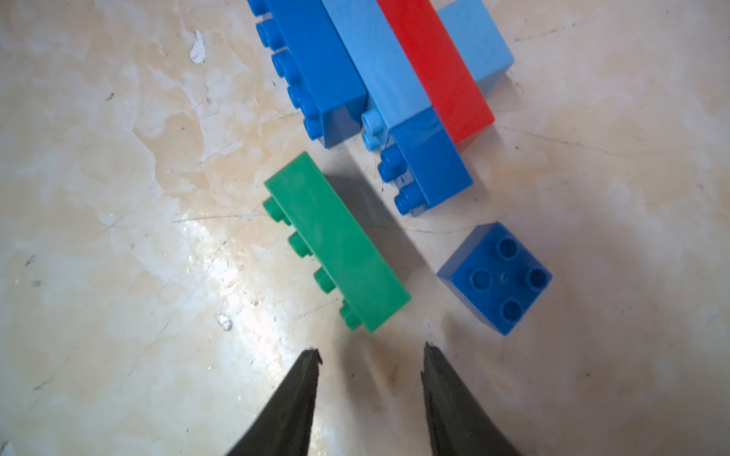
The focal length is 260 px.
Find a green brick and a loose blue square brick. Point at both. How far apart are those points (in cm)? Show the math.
Green brick: pixel (335, 240), depth ~ 9.7 cm
Loose blue square brick: pixel (495, 276), depth ~ 10.6 cm
Offset in the image plane ~ 6.7 cm
Depth offset = 10.6 - 9.7 = 0.9 cm
Total distance = sqrt(offset in the image plane**2 + depth offset**2) = sqrt(6.7**2 + 0.9**2) = 6.8 cm
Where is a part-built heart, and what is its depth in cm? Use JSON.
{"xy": [387, 67], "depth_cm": 10.1}
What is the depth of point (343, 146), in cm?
12.9
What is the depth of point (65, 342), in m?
0.12
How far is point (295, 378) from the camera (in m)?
0.08
